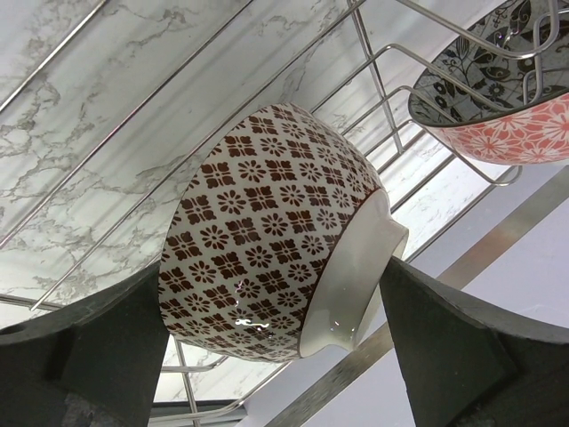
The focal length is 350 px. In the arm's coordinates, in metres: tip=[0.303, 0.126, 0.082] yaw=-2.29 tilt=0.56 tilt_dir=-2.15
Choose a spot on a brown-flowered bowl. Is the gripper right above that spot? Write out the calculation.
Brown-flowered bowl: at (283, 239)
Going straight down, the gripper lands at: (278, 262)
Error right in the picture ≈ -0.013 m
Error up in the picture ≈ 0.046 m
Picture right, in the arm's axes = (cos(yaw), sin(yaw)) = (cos(-2.29), sin(-2.29)) = (-0.659, -0.752)
Picture up, in the arm's axes = (-sin(yaw), cos(yaw)) = (0.752, -0.659)
Move = error right · picture right + error up · picture up = -0.013 · (-0.659, -0.752) + 0.046 · (0.752, -0.659) = (0.043, -0.021) m
Target = tip + move = (0.303, 0.126) + (0.043, -0.021) = (0.346, 0.105) m
Length of the move = √(0.043² + (-0.021)²) = 0.048 m
Lined up (within 0.02 m)? 0.048 ≥ 0.02, so no
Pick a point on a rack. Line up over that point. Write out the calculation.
Rack: at (352, 12)
Going straight down, the gripper lands at: (278, 262)
Error right in the picture ≈ 0.087 m
Error up in the picture ≈ 0.068 m
Picture right, in the arm's axes = (cos(yaw), sin(yaw)) = (cos(-2.29), sin(-2.29)) = (-0.659, -0.752)
Picture up, in the arm's axes = (-sin(yaw), cos(yaw)) = (0.752, -0.659)
Move = error right · picture right + error up · picture up = 0.087 · (-0.659, -0.752) + 0.068 · (0.752, -0.659) = (-0.006, -0.110) m
Target = tip + move = (0.303, 0.126) + (-0.006, -0.110) = (0.297, 0.016) m
Length of the move = √((-0.006)² + (-0.110)²) = 0.110 m
Lined up already (within 0.02 m)? 0.110 ≥ 0.02, so no
